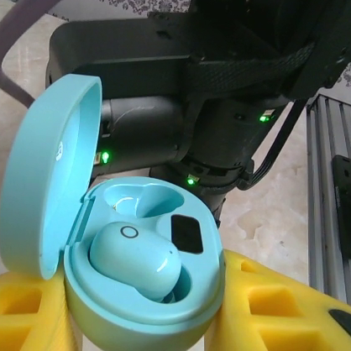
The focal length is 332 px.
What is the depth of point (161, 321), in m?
0.065
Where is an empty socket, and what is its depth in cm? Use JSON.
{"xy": [134, 198], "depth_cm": 10.8}
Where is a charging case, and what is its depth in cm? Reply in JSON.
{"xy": [130, 317], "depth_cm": 6.4}
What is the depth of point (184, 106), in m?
0.150
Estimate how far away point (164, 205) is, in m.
0.110
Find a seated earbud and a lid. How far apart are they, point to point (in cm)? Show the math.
Seated earbud: pixel (130, 258), depth ~ 7.1 cm
Lid: pixel (46, 175), depth ~ 5.6 cm
Offset in the image plane ~ 2.3 cm
Depth offset = 7.1 - 5.6 = 1.5 cm
Total distance = sqrt(offset in the image plane**2 + depth offset**2) = sqrt(2.3**2 + 1.5**2) = 2.7 cm
